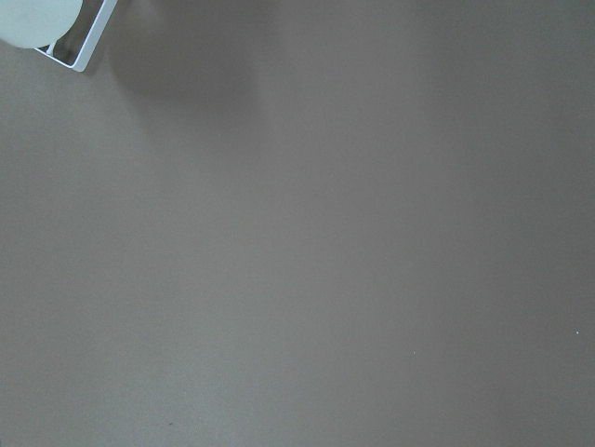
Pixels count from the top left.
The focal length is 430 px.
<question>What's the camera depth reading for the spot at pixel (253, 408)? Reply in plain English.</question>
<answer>The spot at pixel (253, 408) is at a depth of 37.7 cm.</answer>
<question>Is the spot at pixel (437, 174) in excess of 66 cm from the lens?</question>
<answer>no</answer>
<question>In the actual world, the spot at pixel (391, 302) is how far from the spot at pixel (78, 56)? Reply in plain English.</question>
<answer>A straight line from the spot at pixel (391, 302) to the spot at pixel (78, 56) would be 32.6 cm long.</answer>
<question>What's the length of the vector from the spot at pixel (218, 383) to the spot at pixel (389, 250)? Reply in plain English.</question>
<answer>The real-world distance between the spot at pixel (218, 383) and the spot at pixel (389, 250) is approximately 18.7 cm.</answer>
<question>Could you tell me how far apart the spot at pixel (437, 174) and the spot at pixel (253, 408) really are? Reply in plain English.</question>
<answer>Taking depth into account, the spot at pixel (437, 174) and the spot at pixel (253, 408) are 25.2 cm apart.</answer>
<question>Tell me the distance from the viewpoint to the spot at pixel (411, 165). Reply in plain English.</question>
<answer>The z-distance from the camera to the spot at pixel (411, 165) is 35.0 cm.</answer>
